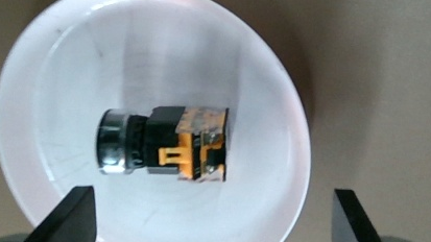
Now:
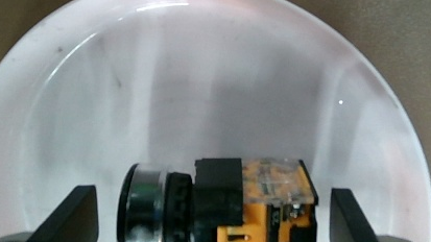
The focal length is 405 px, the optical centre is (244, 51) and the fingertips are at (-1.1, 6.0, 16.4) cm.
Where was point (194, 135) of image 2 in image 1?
[155, 89]
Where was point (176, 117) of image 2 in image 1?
[142, 77]
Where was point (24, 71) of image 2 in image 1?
[34, 46]
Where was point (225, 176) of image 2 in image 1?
[170, 117]
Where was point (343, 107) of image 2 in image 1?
[254, 71]
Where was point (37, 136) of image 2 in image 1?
[45, 92]
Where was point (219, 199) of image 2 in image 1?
[161, 131]
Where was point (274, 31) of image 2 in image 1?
[206, 18]
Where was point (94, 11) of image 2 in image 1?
[81, 4]
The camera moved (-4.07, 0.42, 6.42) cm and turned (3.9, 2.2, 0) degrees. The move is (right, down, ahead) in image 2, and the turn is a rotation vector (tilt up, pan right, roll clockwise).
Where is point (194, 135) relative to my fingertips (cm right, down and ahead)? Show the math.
In image 1: (155, 89)
Lens distortion: small
Without the rotation = (155, 89) rotated by (-3.9, -2.2, 0) degrees = (138, 118)
Parallax in x = 138 - 194 = -56 px
Pixels from centre = 138 - 244 = -106 px
Depth = (focal length * move right - pixels from centre * move ahead) / parallax = (405 * (-4.07) - (-106) * 6.42) / (-56) = (-1648.35 - (-680.52)) / (-56) = -967.83 / (-56) = 17.3 cm
Right of the camera = (x - centre x) * depth / focal length = (194 - 244) * 17.3 / 405 = -2.1 cm
Down from the camera = (y - centre y) * depth / focal length = (135 - 51) * 17.3 / 405 = 3.6 cm
From the fingertips = (right, down, depth) - fingertips = (-2.1, 3.6, 17.3) - (-1.1, 6.0, 16.4) = (-1.0, -2.4, 0.9) cm
If I closed now, would that point be between the fingertips? no
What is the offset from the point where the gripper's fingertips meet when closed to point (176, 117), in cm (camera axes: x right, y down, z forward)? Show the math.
In image 1: (142, 77)
Lens distortion: small
Without the rotation = (142, 77) rotated by (-3.9, -2.2, 0) degrees = (125, 105)
Parallax in x = 125 - 176 = -51 px
Pixels from centre = 125 - 244 = -119 px
Depth = (focal length * move right - pixels from centre * move ahead) / parallax = (405 * (-4.07) - (-119) * 6.42) / (-51) = (-1648.35 - (-763.98)) / (-51) = -884.37 / (-51) = 17.3 cm
Right of the camera = (x - centre x) * depth / focal length = (176 - 244) * 17.3 / 405 = -2.9 cm
Down from the camera = (y - centre y) * depth / focal length = (117 - 51) * 17.3 / 405 = 2.8 cm
From the fingertips = (right, down, depth) - fingertips = (-2.9, 2.8, 17.3) - (-1.1, 6.0, 16.4) = (-1.8, -3.2, 0.9) cm
If I closed now, would that point be between the fingertips? no
